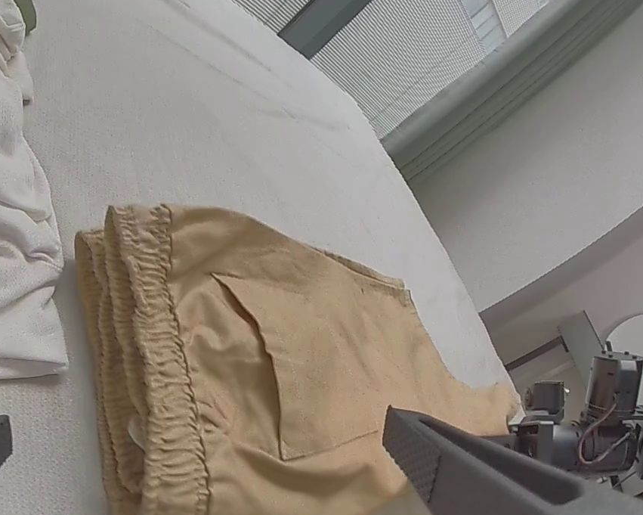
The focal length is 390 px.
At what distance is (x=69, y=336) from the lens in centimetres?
16.1

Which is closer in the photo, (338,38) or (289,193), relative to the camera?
(289,193)

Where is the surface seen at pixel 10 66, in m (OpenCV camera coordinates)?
(-0.193, -0.125, 0.179)

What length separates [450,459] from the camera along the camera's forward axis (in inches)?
3.20

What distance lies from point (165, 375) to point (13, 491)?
0.08 metres

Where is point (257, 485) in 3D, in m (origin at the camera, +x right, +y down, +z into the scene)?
(-0.023, 0.100, 0.160)

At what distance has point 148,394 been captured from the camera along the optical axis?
5.56 inches

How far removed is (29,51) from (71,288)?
0.21 meters

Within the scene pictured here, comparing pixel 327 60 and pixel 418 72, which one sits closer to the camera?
pixel 327 60

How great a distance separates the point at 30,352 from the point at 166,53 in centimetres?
39.9

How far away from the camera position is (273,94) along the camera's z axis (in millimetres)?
654

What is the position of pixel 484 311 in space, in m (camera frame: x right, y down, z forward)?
(0.813, 0.269, 1.976)

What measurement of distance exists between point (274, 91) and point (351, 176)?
0.22 m

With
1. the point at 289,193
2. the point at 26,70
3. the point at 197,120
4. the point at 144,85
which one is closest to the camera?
the point at 26,70

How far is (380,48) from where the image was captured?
148.7cm

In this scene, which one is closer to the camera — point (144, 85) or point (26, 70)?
point (26, 70)

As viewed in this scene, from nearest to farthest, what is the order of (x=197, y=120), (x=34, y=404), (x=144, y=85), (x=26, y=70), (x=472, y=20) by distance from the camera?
(x=34, y=404) → (x=26, y=70) → (x=144, y=85) → (x=197, y=120) → (x=472, y=20)

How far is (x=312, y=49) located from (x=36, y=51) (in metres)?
1.27

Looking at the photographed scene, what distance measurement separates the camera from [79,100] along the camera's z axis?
0.24 meters

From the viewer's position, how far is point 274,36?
109.2cm

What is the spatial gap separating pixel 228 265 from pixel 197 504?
0.12 meters

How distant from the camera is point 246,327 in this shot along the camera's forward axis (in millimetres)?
196

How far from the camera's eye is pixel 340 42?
139.4cm
